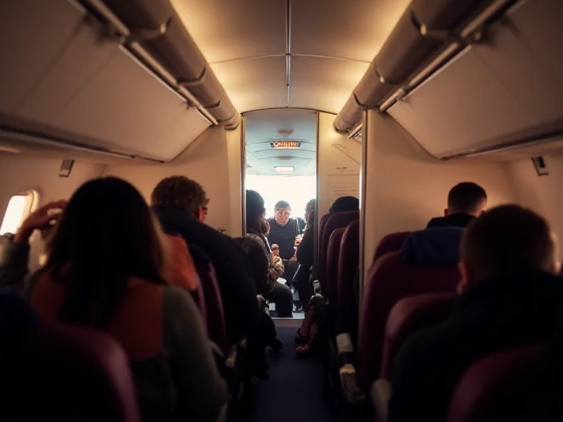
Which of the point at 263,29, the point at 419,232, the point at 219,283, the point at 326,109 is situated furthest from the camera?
the point at 326,109

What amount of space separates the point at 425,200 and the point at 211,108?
2.44 m

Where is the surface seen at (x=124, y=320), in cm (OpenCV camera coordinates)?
(-50, 35, 143)

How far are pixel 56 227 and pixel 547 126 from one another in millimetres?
2633

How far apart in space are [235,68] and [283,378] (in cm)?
312

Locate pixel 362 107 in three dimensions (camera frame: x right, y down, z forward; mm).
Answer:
(828, -1050, 4627)

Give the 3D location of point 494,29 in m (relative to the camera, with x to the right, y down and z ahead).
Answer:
(1.03, -0.88, 2.19)

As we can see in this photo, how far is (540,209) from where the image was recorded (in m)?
4.12

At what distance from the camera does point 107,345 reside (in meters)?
1.05

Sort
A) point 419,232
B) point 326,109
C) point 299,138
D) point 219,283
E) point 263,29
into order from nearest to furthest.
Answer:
point 419,232
point 219,283
point 263,29
point 326,109
point 299,138

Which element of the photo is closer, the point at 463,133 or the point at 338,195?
the point at 463,133

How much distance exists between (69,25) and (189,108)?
8.42 feet

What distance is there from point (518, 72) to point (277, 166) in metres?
9.78

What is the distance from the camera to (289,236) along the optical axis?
8517 millimetres

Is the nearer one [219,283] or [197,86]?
[219,283]

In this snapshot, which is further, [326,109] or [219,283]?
[326,109]

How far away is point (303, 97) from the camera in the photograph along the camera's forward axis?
593 centimetres

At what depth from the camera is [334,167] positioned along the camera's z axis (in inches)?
277

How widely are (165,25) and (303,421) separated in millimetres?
3099

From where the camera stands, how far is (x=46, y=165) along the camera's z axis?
397 centimetres

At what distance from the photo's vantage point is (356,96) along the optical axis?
448 cm

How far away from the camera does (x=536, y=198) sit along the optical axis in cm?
417

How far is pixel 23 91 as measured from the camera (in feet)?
7.30
